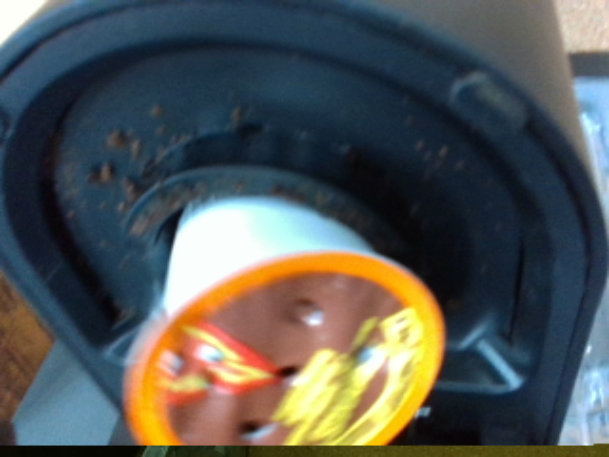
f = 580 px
I want to know how far point 236,187 is from the camera. Use centimeters. Reply in plain English. -> Somewhere near 9.7 centimetres.
Of point 120,280 and point 309,35, which is a longer way from the camera? Reply in plain English. -> Point 120,280, by depth.
Figure out the depth difference between point 478,355 and the closer point 172,82
Use centimeters. Reply in plain English. -> Point 478,355 is 3.5 centimetres farther back.
